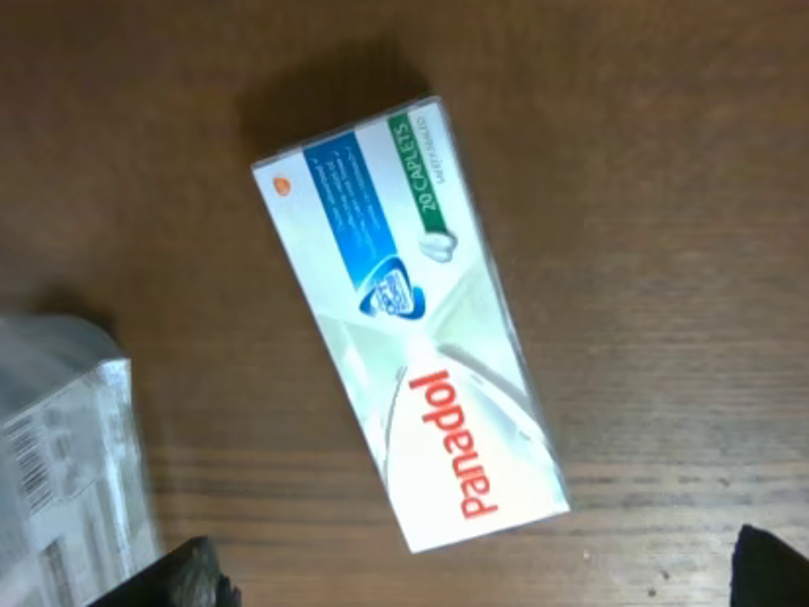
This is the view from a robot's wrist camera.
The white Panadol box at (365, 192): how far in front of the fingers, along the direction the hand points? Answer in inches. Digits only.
3.6
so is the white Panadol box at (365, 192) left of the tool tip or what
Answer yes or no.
yes
